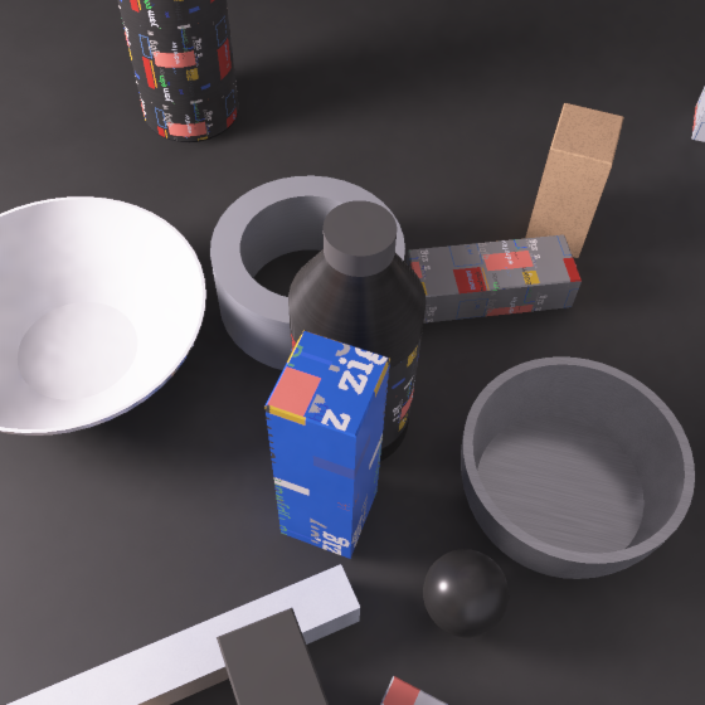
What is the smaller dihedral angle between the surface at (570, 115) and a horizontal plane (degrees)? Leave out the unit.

0

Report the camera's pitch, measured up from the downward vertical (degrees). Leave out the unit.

34

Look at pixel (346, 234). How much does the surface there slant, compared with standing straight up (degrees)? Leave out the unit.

90

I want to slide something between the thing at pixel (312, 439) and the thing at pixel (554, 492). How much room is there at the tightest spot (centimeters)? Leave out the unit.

4.0

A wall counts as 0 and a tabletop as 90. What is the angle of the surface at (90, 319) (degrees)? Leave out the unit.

90

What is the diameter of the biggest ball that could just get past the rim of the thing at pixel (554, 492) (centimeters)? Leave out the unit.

10.2

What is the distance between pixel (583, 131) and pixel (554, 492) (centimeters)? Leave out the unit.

20.4

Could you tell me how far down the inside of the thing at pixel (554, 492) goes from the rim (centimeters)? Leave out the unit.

4.1

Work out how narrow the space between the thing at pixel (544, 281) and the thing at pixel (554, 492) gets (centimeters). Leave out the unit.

6.0

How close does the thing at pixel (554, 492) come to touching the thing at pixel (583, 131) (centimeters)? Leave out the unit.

10.6

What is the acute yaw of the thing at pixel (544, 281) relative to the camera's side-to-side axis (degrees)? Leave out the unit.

8

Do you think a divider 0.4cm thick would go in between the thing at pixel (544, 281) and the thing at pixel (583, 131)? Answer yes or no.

yes

